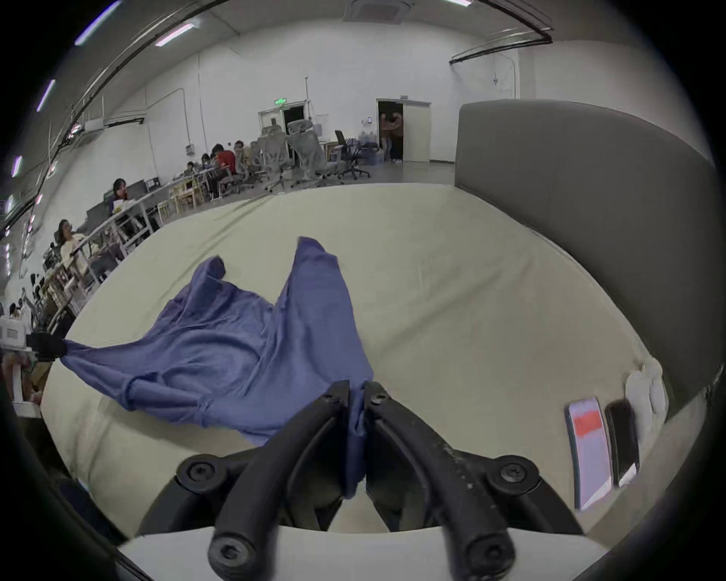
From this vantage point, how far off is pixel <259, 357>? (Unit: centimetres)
22.6 centimetres
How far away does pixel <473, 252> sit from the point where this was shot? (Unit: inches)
19.4 inches
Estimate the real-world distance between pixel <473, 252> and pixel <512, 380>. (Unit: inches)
13.7 inches
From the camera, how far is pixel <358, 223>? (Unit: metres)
0.651 metres
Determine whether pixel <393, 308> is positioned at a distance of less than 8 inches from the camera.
no
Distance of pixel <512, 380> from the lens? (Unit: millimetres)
236 millimetres
